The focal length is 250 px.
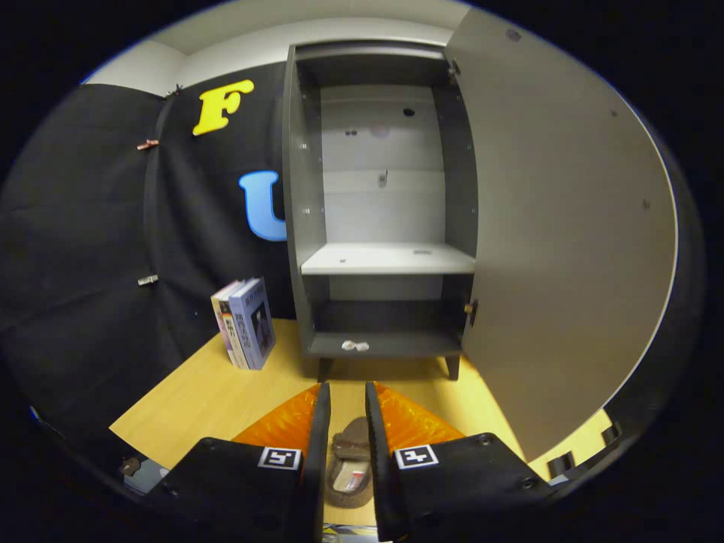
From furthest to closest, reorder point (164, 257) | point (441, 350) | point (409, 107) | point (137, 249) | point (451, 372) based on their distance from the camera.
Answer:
point (164, 257) → point (137, 249) → point (409, 107) → point (451, 372) → point (441, 350)

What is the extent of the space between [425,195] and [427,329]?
41.0 centimetres

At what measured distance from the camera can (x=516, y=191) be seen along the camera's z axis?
26.1 cm

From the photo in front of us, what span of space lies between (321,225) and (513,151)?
19.15 inches

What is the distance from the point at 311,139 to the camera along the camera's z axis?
487mm

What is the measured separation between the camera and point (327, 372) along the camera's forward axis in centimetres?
53.1

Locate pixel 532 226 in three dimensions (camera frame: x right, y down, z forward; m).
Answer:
(0.203, -0.063, 0.238)

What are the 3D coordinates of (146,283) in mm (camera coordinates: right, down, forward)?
(-833, 44, 689)

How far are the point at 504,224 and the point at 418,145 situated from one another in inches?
17.44

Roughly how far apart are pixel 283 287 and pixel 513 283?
0.716 metres

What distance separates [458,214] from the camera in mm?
551

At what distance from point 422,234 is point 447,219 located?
88mm

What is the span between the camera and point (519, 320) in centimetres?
26.7

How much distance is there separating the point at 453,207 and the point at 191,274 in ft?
3.108

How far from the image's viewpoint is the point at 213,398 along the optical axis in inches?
16.14

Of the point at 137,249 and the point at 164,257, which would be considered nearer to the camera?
the point at 137,249

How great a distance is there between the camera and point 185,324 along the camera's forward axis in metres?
0.816

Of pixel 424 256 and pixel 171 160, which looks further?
pixel 171 160

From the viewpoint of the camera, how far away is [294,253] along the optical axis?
404 millimetres

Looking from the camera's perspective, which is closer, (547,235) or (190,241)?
(547,235)

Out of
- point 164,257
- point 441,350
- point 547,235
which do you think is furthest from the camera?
point 164,257

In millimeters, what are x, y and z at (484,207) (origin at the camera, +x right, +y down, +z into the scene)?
(202, -122, 359)

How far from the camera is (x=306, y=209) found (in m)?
0.477
